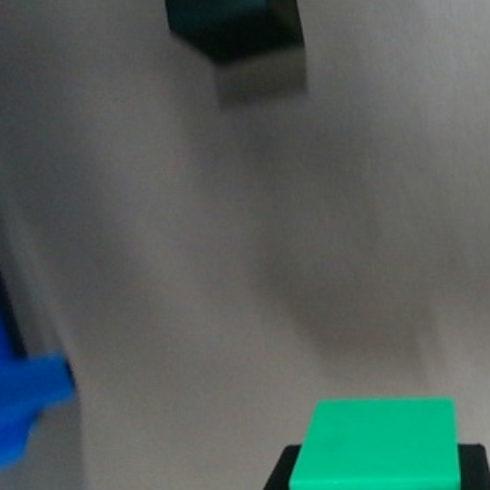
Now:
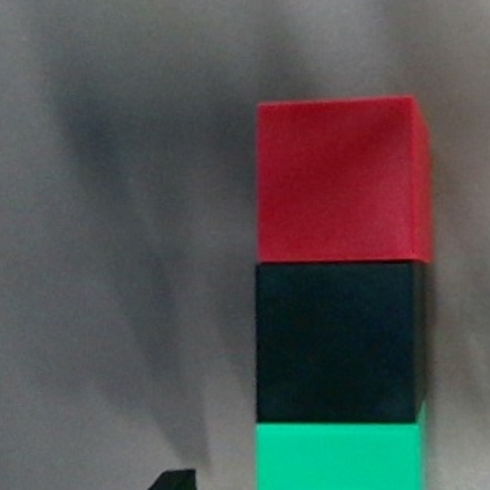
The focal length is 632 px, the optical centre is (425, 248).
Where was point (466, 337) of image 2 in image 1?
[321, 20]
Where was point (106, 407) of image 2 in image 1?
[75, 74]
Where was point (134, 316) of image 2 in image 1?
[96, 10]
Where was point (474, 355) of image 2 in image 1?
[326, 32]
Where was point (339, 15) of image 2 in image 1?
out of view
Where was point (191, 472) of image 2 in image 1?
on the gripper
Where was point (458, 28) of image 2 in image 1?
out of view
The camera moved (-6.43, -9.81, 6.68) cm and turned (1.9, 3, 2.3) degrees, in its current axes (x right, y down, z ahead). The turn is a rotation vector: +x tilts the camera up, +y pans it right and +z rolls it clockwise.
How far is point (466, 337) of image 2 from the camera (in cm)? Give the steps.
Match in image 1: (321, 20)
Lens distortion: small
Corrected for the turn = (321, 20) rotated by (-1.9, -3, -2.3) degrees = (279, 46)
Shift in y = 46 - 337 = -291 px
Pixels from centre = 46 - 248 = -202 px
Depth = (focal length * move down - pixels from centre * move ahead) / shift = (632 * (-9.81) - (-202) * 6.68) / (-291) = (-6199.92 - (-1349.36)) / (-291) = -4850.56 / (-291) = 16.7 cm
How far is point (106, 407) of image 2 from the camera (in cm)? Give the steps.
Match in image 1: (75, 74)
Lens distortion: small
Corrected for the turn = (75, 74) rotated by (-1.9, -3, -2.3) degrees = (27, 106)
Shift in y = 106 - 407 = -301 px
Pixels from centre = 106 - 248 = -142 px
Depth = (focal length * move down - pixels from centre * move ahead) / shift = (632 * (-9.81) - (-142) * 6.68) / (-301) = (-6199.92 - (-948.56)) / (-301) = -5251.36 / (-301) = 17.4 cm
